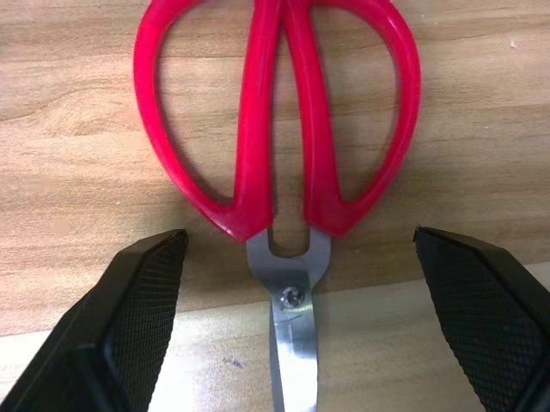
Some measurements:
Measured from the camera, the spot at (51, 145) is 4.0 in away.
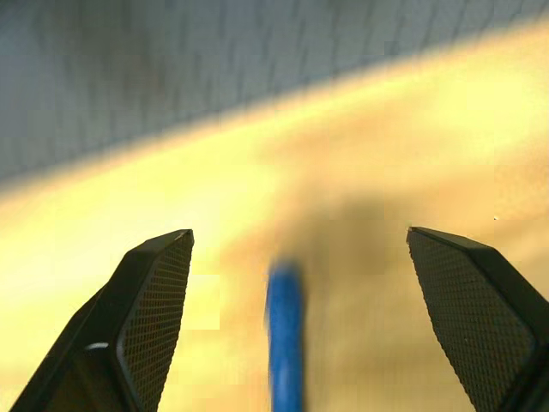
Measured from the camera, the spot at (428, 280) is 3.7 in away.
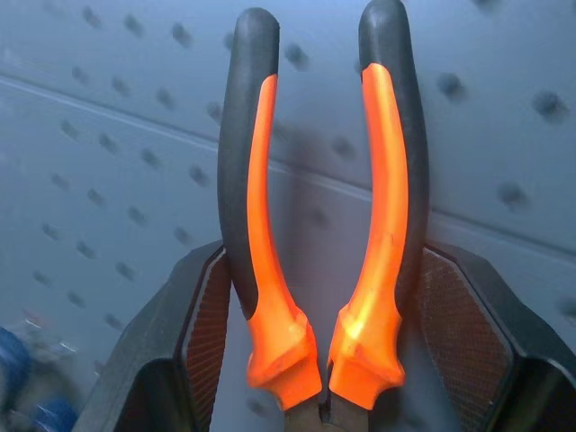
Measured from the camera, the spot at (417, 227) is 3.2 in away.
